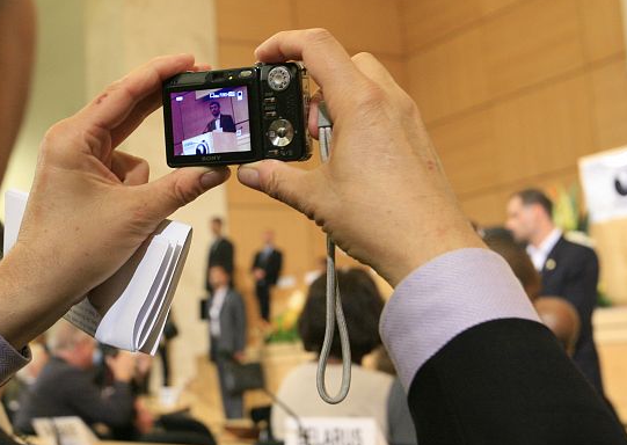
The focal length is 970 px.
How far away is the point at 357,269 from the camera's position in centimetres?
319

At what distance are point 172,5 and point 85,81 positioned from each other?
139 cm

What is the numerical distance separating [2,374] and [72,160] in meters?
0.23

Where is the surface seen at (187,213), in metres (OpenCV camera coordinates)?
(-1.36, -0.09, 10.45)

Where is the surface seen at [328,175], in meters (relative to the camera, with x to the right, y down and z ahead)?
(0.01, -0.04, 0.80)

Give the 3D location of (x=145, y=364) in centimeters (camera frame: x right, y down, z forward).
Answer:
(-135, 114, 778)

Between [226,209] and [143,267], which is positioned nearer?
[143,267]

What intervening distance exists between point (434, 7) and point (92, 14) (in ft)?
13.5

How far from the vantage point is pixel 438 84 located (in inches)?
469

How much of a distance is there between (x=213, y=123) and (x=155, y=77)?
8 centimetres

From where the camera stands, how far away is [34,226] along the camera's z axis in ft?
3.15

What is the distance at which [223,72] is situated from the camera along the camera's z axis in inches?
40.3

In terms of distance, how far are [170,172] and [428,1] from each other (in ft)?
37.7

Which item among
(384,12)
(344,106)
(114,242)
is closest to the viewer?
(344,106)

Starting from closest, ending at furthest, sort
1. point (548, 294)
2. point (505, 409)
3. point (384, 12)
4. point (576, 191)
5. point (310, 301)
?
point (505, 409) < point (310, 301) < point (548, 294) < point (576, 191) < point (384, 12)

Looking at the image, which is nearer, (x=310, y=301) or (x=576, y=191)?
(x=310, y=301)

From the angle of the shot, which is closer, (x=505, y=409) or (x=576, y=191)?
(x=505, y=409)

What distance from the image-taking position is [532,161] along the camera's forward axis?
10.6 metres

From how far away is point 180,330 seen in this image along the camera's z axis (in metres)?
10.5

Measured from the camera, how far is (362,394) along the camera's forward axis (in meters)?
2.98

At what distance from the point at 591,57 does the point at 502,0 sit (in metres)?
1.47

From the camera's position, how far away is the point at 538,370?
0.59 m

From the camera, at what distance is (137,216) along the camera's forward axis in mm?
966
